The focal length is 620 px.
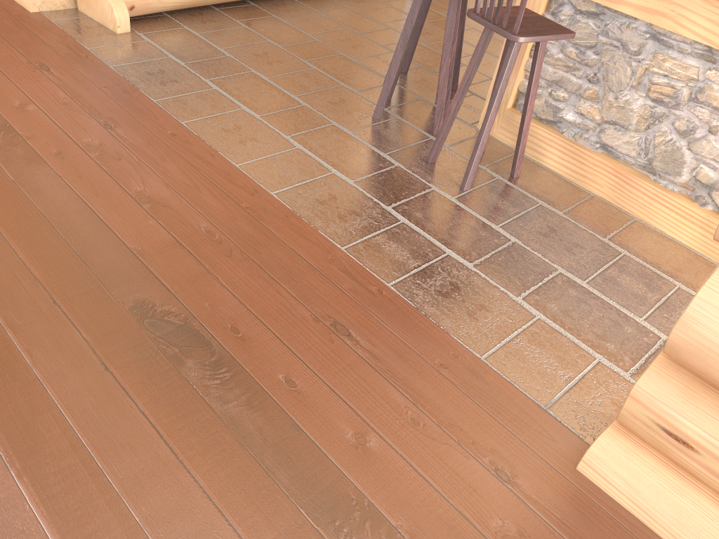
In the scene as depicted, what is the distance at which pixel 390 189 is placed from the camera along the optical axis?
3.31 meters

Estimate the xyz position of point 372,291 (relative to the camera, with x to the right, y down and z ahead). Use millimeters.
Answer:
(55, 94, 2650)

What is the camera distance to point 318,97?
4035mm

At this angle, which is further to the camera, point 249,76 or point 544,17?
point 249,76

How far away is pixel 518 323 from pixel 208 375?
1297mm

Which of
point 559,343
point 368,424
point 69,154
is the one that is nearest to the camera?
point 368,424

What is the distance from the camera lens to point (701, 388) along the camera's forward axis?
1.88 meters

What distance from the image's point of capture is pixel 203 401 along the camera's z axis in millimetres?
2082

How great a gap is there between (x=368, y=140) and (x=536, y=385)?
6.21 feet

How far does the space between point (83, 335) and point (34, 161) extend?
121 centimetres

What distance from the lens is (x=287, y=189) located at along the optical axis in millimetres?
3145

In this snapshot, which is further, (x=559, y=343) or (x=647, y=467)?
(x=559, y=343)

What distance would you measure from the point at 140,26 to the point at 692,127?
12.0 ft

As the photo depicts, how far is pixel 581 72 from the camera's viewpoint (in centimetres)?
353

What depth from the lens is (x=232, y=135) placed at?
3.47 meters

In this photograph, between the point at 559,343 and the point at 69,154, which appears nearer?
the point at 559,343

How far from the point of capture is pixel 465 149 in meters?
3.80

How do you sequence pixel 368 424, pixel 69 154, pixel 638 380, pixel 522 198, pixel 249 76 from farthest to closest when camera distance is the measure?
1. pixel 249 76
2. pixel 522 198
3. pixel 69 154
4. pixel 368 424
5. pixel 638 380

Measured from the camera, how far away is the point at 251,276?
260cm

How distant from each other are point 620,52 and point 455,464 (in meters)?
2.43

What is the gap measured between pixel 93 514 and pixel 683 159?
3.14 meters

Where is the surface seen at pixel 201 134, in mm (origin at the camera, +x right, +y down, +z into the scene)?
(-869, -745, 3431)

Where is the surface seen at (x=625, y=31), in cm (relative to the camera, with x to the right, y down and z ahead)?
(138, -124, 323)
